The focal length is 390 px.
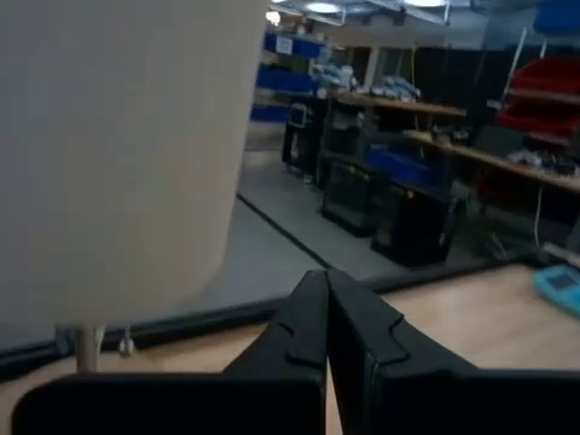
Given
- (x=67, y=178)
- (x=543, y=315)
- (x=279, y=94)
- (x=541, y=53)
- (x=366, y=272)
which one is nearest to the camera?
(x=67, y=178)

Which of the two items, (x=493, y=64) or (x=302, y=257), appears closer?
(x=302, y=257)

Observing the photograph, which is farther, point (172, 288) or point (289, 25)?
point (289, 25)

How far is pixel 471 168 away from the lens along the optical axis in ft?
10.685

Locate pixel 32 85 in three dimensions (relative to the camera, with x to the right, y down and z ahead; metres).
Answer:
(-0.078, -0.040, 0.117)

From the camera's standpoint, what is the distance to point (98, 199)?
0.464 feet

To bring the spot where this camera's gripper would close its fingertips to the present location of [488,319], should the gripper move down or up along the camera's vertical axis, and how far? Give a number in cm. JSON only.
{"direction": "down", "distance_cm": 11.9}

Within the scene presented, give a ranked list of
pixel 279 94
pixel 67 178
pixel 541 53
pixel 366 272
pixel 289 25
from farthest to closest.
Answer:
pixel 289 25
pixel 279 94
pixel 541 53
pixel 366 272
pixel 67 178

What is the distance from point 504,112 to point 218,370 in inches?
140.10

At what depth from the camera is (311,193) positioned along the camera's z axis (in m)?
3.833

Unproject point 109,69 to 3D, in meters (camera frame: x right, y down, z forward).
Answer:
(-0.060, -0.049, 0.129)

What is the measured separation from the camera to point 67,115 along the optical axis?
0.125 m

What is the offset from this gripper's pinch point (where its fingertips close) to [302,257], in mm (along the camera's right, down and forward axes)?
(70, 238, 2389)

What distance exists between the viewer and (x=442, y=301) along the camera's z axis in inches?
22.04

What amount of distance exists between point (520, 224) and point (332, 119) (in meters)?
1.860

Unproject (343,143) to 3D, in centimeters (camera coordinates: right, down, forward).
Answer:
(51.3, -71.3, 377.7)

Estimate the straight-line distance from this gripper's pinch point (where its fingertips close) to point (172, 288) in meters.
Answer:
0.086

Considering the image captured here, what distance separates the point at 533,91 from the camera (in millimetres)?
3104

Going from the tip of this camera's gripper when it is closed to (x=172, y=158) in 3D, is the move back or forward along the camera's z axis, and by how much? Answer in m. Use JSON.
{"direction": "forward", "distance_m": 0.040}

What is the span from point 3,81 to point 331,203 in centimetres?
316.5

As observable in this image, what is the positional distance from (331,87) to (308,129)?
48.2 centimetres

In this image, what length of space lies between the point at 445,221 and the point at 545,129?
53.16 inches

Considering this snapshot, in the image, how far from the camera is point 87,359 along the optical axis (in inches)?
8.93

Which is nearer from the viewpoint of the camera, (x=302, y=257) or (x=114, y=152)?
(x=114, y=152)

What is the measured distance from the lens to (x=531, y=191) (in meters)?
2.911

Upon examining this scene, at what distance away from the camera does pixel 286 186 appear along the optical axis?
3937mm

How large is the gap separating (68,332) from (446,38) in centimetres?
529.3
